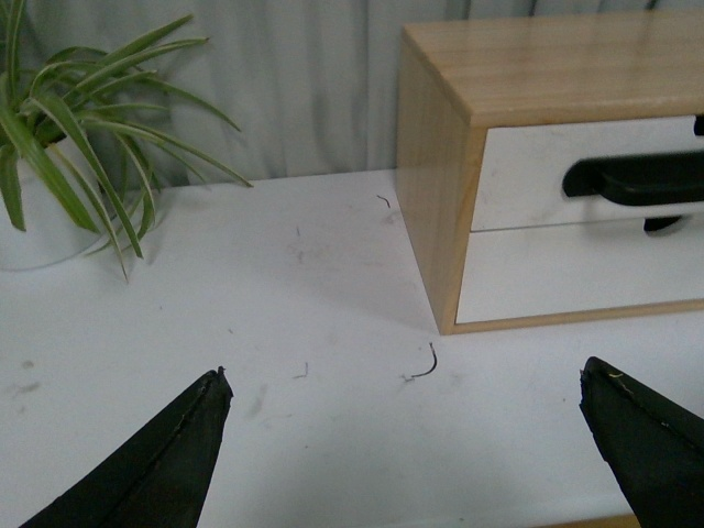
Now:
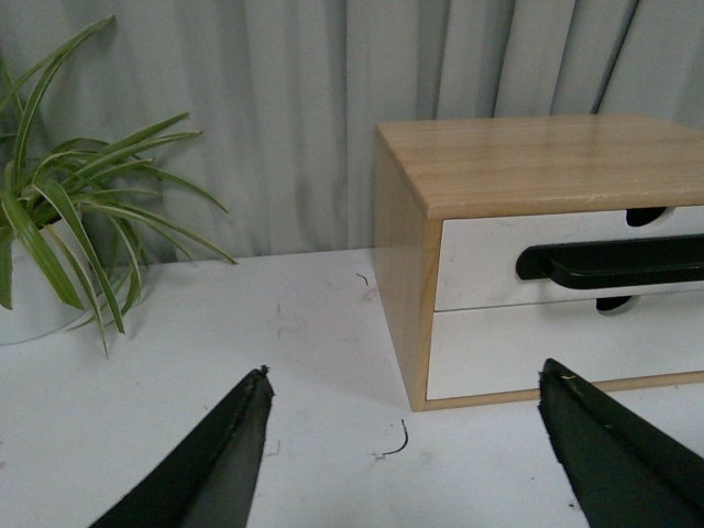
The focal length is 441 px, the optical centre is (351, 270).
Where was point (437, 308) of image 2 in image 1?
[473, 228]
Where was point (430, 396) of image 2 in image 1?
[460, 320]
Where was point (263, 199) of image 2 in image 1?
[277, 116]
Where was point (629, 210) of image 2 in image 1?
[699, 117]
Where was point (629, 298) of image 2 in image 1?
[679, 218]
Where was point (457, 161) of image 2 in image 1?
[498, 63]
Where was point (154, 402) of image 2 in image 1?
[178, 326]
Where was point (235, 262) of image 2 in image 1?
[250, 185]
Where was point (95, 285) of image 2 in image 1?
[108, 209]
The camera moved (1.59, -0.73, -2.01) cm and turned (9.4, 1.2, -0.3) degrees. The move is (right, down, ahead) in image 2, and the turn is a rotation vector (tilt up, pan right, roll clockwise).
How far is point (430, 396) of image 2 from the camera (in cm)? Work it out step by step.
Match in image 1: (460, 320)
Lens distortion: small
Without the rotation = (460, 320) rotated by (-9.4, -1.2, 0.3) degrees = (453, 395)
Parallax in x = 453 - 430 = 23 px
Pixels from centre = 453 - 351 = 102 px
Depth = (focal length * move right - pixels from centre * move ahead) / parallax = (441 * 1.59 - 102 * (-2.01)) / 23 = (701.19 - (-205.02)) / 23 = 906.21 / 23 = 39.4 cm
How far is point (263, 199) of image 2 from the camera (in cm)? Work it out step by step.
Match in image 1: (277, 116)
Lens distortion: small
Without the rotation = (277, 116) rotated by (-9.4, -1.2, 0.3) degrees = (271, 193)
Parallax in x = 271 - 263 = 8 px, too small to triangulate
Depth by eye ≈ 62.1 cm
